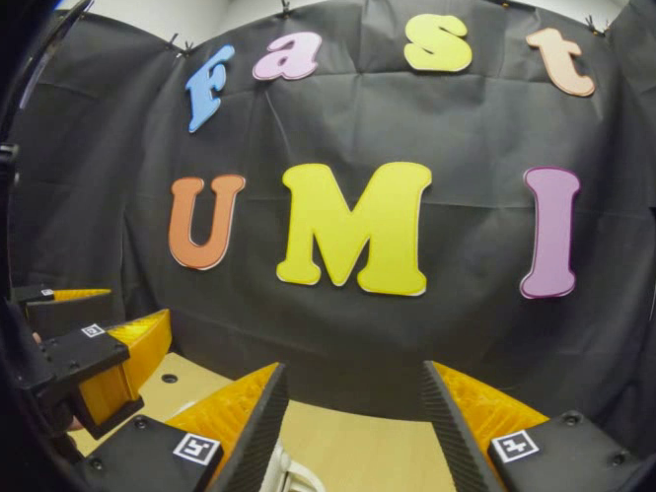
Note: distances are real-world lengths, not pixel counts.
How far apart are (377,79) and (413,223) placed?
1.538 feet

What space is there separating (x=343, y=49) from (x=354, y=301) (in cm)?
82.3

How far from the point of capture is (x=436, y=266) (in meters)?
0.617

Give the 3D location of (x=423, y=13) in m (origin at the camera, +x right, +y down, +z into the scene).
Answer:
(0.282, -0.843, 0.691)

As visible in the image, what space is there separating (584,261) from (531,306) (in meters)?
0.181

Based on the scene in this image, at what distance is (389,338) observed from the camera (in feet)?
2.103

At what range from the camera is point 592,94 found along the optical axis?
53.8 cm

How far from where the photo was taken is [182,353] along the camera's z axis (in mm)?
953

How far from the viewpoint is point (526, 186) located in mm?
570

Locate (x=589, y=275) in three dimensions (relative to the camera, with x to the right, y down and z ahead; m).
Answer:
(0.587, 0.081, 0.521)

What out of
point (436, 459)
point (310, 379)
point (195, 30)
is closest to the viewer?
point (436, 459)

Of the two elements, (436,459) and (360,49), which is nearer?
(436,459)

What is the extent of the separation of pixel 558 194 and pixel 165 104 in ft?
4.882

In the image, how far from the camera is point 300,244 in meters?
0.749

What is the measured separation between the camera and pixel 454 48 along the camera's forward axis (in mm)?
662

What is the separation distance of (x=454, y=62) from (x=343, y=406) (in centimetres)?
107.2

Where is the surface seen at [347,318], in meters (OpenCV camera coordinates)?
(0.042, 0.185, 0.679)

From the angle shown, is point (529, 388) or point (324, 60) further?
point (324, 60)

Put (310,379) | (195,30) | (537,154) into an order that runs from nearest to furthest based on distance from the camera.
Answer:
(537,154)
(310,379)
(195,30)

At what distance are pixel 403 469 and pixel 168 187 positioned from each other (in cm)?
119.8

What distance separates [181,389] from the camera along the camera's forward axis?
0.715 meters

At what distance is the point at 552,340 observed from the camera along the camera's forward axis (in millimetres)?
531
